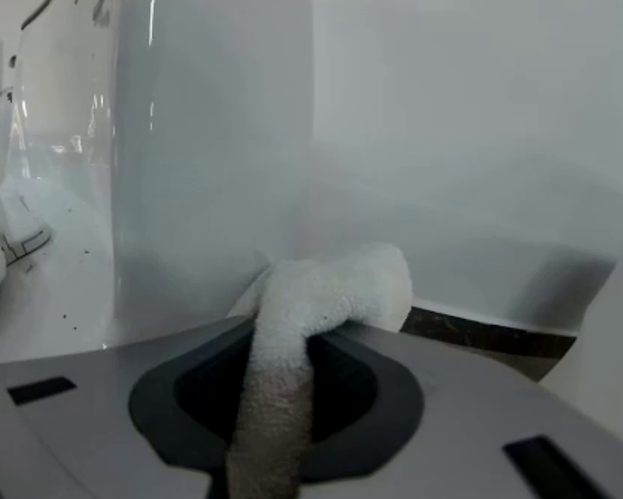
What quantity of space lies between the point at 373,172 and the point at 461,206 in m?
0.157

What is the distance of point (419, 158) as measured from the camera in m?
0.330

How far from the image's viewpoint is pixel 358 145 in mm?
346

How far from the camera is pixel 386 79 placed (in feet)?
0.960

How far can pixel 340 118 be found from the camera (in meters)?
0.335

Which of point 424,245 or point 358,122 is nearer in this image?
point 358,122

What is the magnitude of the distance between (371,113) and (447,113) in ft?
0.400

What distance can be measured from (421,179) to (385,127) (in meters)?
0.102

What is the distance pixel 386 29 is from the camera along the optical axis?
0.248 meters

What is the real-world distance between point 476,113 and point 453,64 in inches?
3.33

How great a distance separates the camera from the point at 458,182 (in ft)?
1.070

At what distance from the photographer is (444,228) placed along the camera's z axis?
0.360 metres

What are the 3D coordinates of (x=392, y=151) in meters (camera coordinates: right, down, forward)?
(0.136, -0.153, 0.336)

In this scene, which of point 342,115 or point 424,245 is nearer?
point 342,115

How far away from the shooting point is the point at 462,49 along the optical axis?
237 mm

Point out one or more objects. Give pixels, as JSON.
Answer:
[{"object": "cloth", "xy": [297, 325]}]

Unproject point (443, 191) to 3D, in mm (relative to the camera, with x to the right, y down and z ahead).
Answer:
(216, -86, 339)
